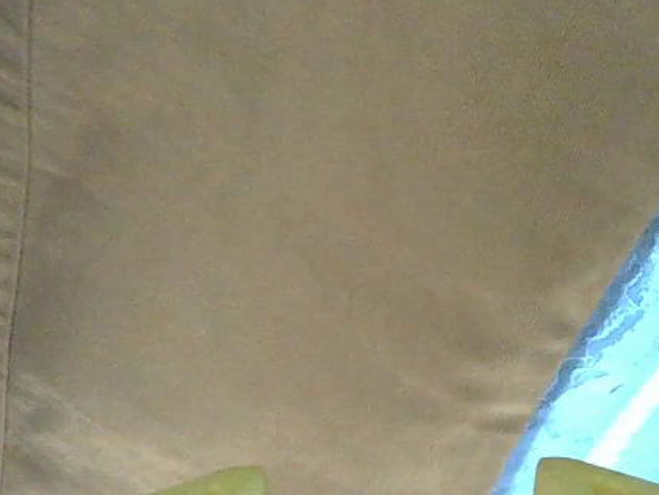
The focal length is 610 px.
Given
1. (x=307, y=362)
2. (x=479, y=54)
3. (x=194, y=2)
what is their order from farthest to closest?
1. (x=307, y=362)
2. (x=194, y=2)
3. (x=479, y=54)

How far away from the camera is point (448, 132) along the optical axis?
0.145 metres

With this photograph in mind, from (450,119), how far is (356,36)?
0.098 feet

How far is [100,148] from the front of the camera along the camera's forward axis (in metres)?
0.189

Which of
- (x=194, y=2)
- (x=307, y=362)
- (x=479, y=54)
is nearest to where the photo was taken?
(x=479, y=54)

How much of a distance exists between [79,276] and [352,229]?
4.00 inches

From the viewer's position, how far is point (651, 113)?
0.125 metres

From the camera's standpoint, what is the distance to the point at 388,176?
0.155 m

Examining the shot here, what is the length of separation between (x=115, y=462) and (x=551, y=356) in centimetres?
17.2

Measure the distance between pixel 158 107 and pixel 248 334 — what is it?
0.071 meters

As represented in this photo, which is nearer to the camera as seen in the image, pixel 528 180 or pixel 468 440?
pixel 528 180

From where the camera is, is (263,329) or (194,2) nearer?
(194,2)

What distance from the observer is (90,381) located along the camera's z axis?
22.8 centimetres

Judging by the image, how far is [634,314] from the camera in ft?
0.463

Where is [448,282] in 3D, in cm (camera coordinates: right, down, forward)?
(3.1, 0.9, 15.8)

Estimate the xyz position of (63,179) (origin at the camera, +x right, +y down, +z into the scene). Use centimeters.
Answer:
(-8.2, -2.1, 19.9)

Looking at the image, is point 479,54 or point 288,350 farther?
point 288,350

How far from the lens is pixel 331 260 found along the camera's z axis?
171 millimetres

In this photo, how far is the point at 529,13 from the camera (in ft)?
0.423

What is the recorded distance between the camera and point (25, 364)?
239mm

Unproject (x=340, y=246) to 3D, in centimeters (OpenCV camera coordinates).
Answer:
(0.3, 0.0, 16.8)

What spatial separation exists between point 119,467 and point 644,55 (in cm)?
22.3
